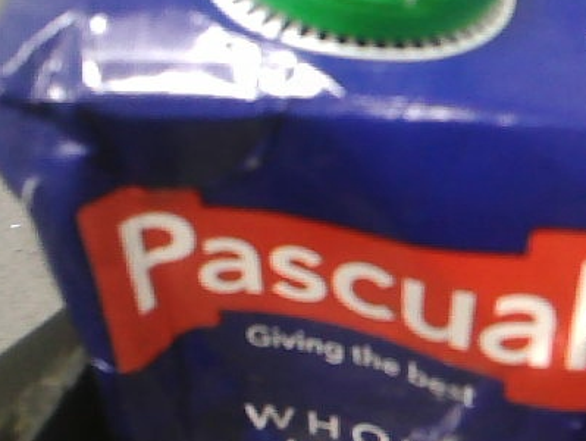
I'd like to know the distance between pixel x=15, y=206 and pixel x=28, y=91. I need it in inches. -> 17.9 in
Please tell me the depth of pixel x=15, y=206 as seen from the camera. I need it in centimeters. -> 48.1 cm
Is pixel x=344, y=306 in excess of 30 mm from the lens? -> yes
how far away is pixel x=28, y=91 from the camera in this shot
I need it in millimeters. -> 54 mm
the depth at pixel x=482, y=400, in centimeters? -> 7.0 cm
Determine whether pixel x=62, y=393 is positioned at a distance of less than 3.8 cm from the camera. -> no
